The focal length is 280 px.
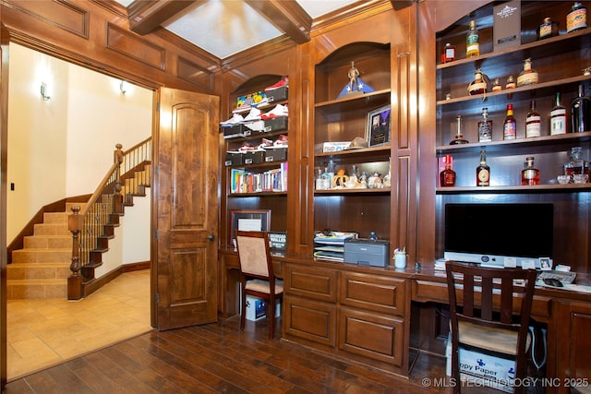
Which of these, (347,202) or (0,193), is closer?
(0,193)

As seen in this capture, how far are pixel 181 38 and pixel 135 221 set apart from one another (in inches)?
156

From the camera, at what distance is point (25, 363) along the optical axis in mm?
2289

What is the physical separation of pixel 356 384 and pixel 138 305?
9.78 ft

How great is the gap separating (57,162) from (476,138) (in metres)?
6.73

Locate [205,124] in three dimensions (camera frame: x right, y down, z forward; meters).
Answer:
(-1.02, -0.83, 3.17)

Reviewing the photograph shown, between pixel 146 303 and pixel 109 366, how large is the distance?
63.7 inches

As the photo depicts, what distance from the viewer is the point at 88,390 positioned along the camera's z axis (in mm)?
1952

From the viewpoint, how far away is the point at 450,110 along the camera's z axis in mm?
2414

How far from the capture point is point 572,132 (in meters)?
1.92

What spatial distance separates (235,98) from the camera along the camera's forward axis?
3.56 metres

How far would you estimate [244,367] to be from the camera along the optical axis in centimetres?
225

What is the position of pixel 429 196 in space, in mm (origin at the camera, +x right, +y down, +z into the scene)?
(1102, -8, 2297)

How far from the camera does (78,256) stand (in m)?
4.05

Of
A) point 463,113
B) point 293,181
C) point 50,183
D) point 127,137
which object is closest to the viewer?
point 463,113

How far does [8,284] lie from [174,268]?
2875 millimetres

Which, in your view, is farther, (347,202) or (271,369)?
(347,202)

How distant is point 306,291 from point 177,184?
5.69 feet

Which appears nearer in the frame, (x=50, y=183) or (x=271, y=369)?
(x=271, y=369)

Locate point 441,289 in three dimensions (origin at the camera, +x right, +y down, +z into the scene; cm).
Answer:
(105, 66, 201)

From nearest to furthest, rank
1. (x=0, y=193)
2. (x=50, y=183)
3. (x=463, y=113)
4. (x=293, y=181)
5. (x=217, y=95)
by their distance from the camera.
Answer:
1. (x=0, y=193)
2. (x=463, y=113)
3. (x=293, y=181)
4. (x=217, y=95)
5. (x=50, y=183)

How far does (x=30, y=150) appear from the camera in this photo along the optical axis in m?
4.75

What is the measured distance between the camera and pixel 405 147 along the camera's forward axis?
7.76 ft
